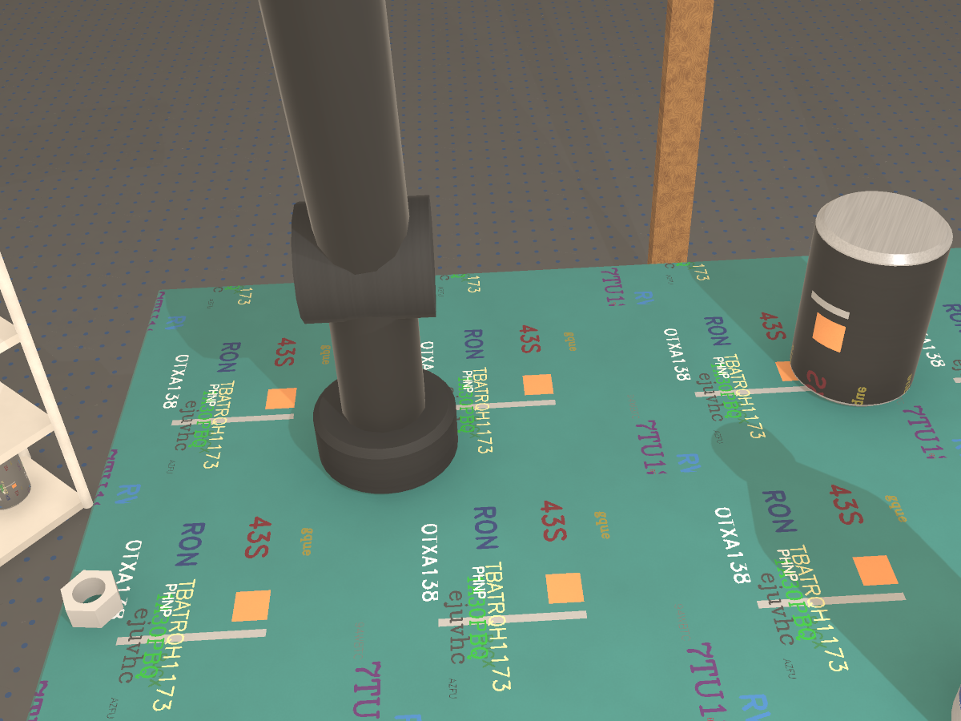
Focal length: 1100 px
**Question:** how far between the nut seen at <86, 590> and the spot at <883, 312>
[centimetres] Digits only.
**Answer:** 45.3

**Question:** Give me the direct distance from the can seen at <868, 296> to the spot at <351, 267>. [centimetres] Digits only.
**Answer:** 28.8

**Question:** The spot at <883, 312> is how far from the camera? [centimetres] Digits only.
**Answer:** 61.4

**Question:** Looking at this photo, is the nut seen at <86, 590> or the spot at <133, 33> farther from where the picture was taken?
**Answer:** spot at <133, 33>

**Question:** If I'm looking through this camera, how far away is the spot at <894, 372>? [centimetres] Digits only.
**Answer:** 64.4

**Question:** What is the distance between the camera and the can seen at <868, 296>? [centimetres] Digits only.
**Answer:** 61.0

